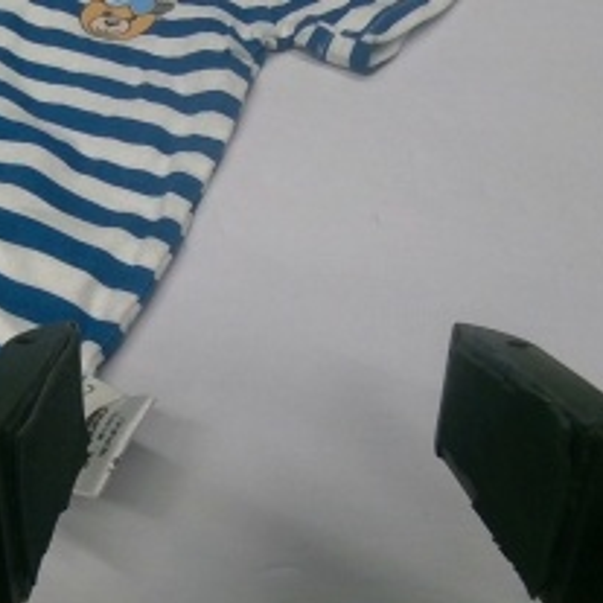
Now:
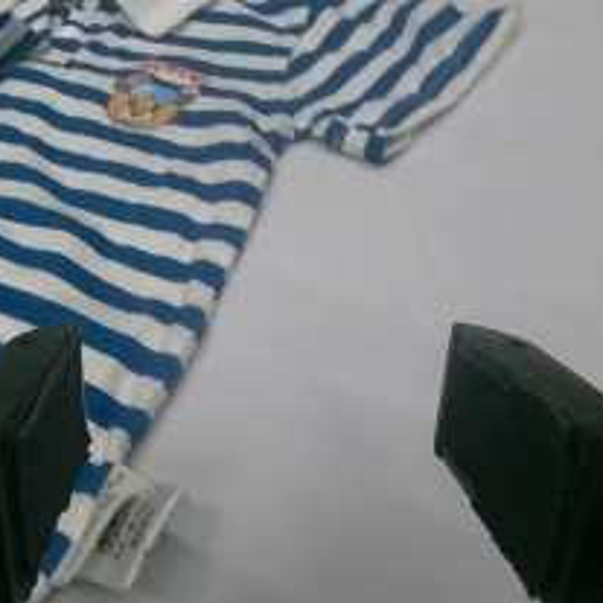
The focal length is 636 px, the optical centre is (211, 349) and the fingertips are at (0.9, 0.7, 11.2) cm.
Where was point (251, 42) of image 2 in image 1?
out of view
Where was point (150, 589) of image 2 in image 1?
[117, 497]
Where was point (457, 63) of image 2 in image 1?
out of view
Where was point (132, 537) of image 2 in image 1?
[101, 446]
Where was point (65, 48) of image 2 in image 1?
out of view
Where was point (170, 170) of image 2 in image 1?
[146, 82]
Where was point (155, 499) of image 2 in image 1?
[126, 409]
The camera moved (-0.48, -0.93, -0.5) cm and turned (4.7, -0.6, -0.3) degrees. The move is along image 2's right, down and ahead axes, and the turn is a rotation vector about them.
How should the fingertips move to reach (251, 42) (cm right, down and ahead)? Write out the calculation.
Same point in image 1: out of view, so can't triangulate
Depth by eye ≈ 28.3 cm
Right of the camera = (x - centre x) * depth / focal length = (251 - 211) * 28.3 / 636 = 1.8 cm
Down from the camera = (y - centre y) * depth / focal length = (42 - 349) * 28.3 / 636 = -13.7 cm
From the fingertips = (right, down, depth) - fingertips = (1.8, -13.7, 28.3) - (0.9, 0.7, 11.2) = (0.9, -14.4, 17.1) cm
Would closing now pinch that exact spot? no
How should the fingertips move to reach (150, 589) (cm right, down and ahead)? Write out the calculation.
Same point in image 1: (117, 497)
Lens distortion: small
Corrected for the turn = (117, 497) rotated by (-4.7, 0.6, 0.3) degrees = (121, 552)
Shift in y = 552 - 589 = -37 px
Pixels from centre = 552 - 349 = 203 px
Depth = (focal length * move down - pixels from centre * move ahead) / shift = (636 * (-0.93) - 203 * (-0.5)) / (-37) = (-591.48 - (-101.5)) / (-37) = -489.98 / (-37) = 13.2 cm
Right of the camera = (x - centre x) * depth / focal length = (150 - 211) * 13.2 / 636 = -1.3 cm
Down from the camera = (y - centre y) * depth / focal length = (589 - 349) * 13.2 / 636 = 5.0 cm
From the fingertips = (right, down, depth) - fingertips = (-1.3, 5.0, 13.2) - (0.9, 0.7, 11.2) = (-2.2, 4.3, 2.0) cm
Would closing now pinch that exact spot? no
